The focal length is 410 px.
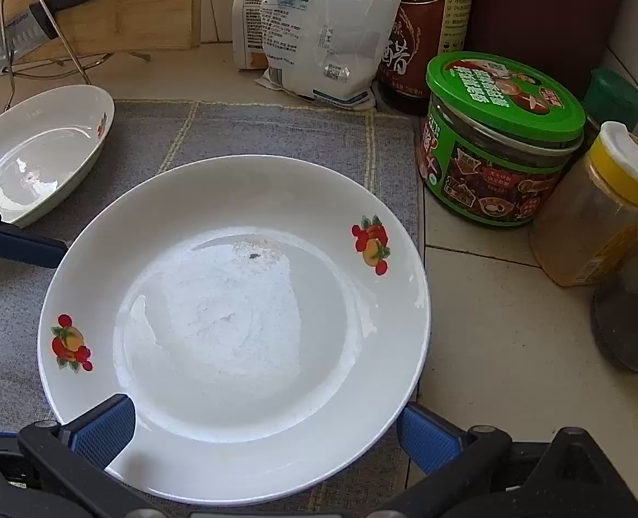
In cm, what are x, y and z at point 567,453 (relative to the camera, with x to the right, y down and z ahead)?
(6.0, 4.2, 7.5)

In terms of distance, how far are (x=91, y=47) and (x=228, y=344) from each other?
314 mm

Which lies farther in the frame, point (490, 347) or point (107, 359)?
point (490, 347)

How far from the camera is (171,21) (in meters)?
0.279

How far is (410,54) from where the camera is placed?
275mm

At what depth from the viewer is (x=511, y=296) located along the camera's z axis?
225mm

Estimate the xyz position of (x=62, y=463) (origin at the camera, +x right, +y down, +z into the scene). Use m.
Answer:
(-0.051, 0.041, 0.063)

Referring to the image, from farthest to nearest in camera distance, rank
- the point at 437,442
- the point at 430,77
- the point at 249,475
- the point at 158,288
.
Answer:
the point at 430,77 → the point at 158,288 → the point at 249,475 → the point at 437,442

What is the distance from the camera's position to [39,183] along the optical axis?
0.880ft

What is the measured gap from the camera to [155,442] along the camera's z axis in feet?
0.471

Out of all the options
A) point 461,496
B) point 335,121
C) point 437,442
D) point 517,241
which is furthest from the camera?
point 335,121

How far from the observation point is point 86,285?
0.175 metres

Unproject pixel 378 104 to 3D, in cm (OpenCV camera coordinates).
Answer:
(5.3, -13.1, 32.8)

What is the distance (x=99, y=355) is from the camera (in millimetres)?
164

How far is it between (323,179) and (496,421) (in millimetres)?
149

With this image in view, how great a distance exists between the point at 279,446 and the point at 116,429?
0.207 ft

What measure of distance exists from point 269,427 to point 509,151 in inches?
7.24

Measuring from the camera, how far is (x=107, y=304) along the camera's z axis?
7.09 inches

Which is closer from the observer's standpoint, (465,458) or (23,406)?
(465,458)

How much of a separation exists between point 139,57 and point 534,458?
488mm

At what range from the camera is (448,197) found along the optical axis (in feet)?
0.827

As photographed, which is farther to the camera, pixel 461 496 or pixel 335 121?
pixel 335 121

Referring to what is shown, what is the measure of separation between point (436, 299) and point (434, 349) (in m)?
0.030
